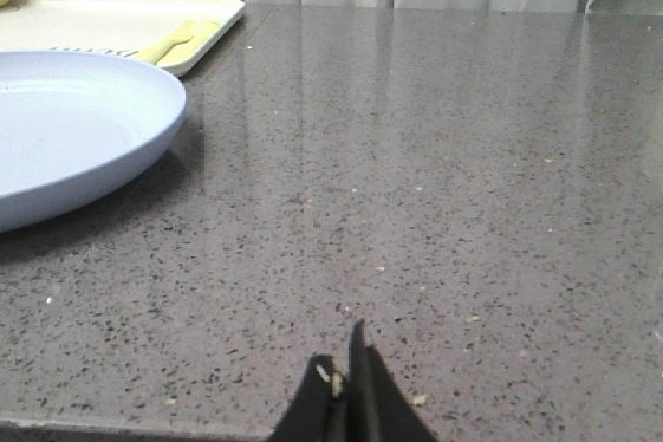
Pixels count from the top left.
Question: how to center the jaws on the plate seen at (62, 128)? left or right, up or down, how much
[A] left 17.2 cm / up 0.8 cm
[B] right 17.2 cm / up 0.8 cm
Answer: A

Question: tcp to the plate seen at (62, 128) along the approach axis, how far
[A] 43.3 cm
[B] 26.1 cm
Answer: B

